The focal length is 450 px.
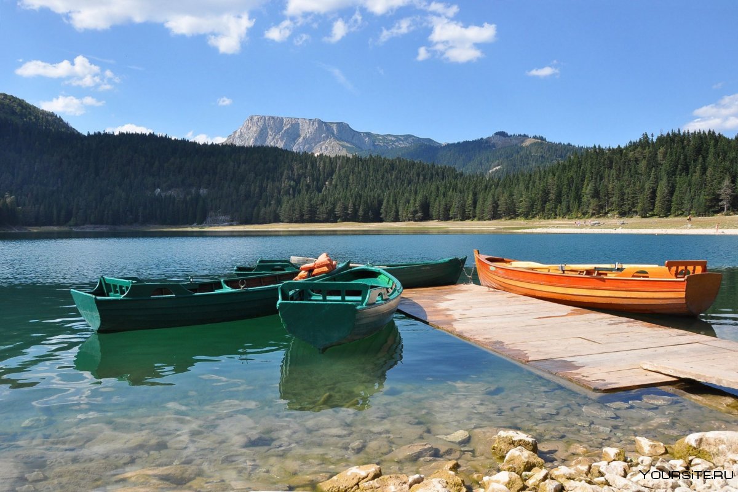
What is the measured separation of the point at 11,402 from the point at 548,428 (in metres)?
10.8

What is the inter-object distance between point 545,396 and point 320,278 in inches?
372

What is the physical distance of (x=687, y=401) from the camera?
887 cm

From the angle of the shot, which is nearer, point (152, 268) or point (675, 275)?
point (675, 275)

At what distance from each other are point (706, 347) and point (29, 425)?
597 inches

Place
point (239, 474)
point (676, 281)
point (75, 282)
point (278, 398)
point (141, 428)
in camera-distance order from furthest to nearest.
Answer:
1. point (75, 282)
2. point (676, 281)
3. point (278, 398)
4. point (141, 428)
5. point (239, 474)

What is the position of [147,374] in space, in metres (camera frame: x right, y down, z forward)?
(-5.69, 3.30, 11.61)

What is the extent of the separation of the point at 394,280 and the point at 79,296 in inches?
419

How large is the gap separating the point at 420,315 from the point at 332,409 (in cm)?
877

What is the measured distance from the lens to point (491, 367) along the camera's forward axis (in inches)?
453

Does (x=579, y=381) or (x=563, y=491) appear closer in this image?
(x=563, y=491)

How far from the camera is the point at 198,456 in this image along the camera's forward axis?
7.15 metres

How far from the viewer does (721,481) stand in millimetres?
5617

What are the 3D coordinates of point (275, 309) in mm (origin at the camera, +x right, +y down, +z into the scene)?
(-3762, 2553, 18156)

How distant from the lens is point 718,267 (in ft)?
108

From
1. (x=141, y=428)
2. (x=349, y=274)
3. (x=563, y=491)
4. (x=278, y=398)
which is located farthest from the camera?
(x=349, y=274)

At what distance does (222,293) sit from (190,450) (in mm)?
9056

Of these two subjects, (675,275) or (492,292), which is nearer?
(675,275)

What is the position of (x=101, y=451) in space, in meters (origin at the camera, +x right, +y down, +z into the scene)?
(-4.35, 3.34, 7.37)

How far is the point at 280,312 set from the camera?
11.6 meters

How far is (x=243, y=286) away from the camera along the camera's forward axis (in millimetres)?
18875

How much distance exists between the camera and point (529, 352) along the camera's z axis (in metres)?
11.8

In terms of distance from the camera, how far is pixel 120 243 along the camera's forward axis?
79062mm
